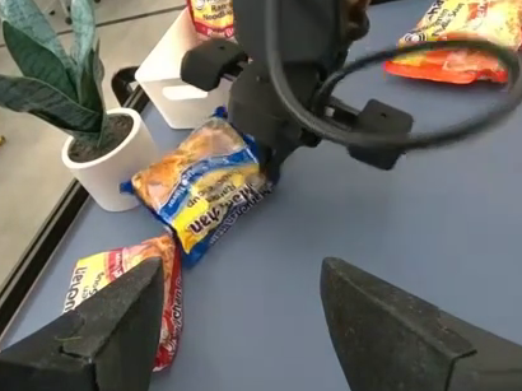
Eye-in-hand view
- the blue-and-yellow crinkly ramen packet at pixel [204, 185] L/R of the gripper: Left
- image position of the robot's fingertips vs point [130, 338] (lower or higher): Higher
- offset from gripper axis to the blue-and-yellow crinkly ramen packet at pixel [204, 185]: Left by 1 inch, down by 3 inches
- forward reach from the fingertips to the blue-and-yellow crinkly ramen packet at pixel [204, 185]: 11 inches
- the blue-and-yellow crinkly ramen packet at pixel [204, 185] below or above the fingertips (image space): Above
